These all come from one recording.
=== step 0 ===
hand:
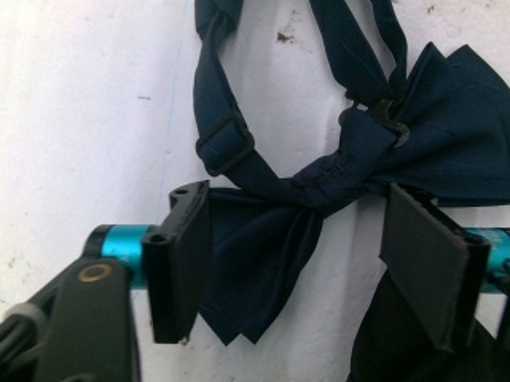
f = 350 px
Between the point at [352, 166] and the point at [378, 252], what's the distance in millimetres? 33 mm
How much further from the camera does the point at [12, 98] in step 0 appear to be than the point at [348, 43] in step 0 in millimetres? 38 mm
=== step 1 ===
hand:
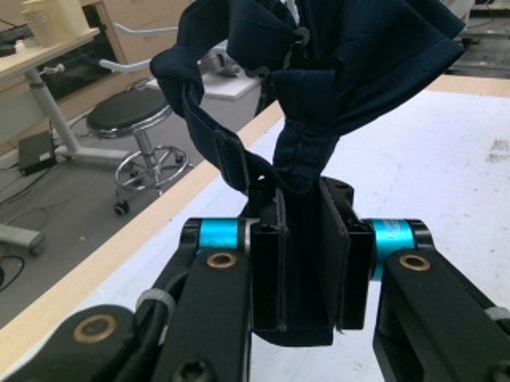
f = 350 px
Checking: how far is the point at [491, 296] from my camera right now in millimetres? 257 mm
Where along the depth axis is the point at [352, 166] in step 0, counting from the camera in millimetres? 98 mm
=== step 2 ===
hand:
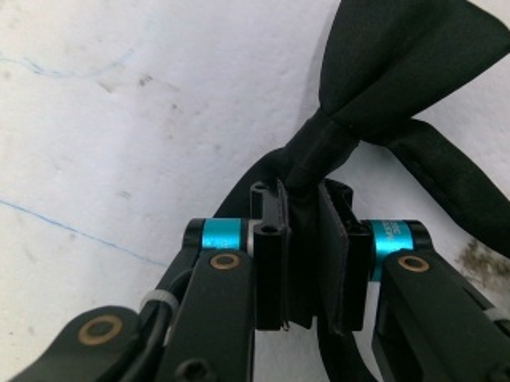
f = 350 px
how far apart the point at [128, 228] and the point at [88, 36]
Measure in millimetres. 70 mm
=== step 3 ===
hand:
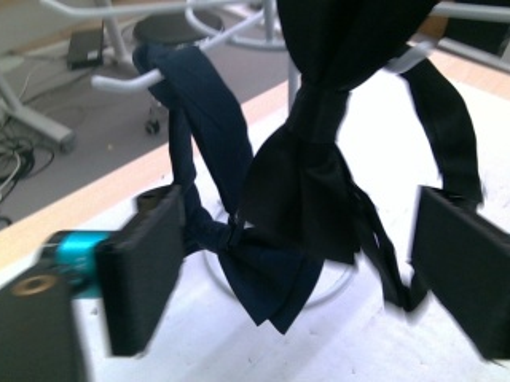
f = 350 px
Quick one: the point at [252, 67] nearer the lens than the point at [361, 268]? no
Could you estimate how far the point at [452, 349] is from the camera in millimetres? 236 mm
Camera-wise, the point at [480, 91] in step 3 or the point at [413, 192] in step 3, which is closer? the point at [413, 192] in step 3
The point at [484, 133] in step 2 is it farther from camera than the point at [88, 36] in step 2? no
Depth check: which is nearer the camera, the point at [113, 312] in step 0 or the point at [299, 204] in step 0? the point at [113, 312] in step 0
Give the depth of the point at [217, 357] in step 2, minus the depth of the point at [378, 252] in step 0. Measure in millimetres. -64 mm
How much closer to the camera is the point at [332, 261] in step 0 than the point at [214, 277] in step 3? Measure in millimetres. 168 mm
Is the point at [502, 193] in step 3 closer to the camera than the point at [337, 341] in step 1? no
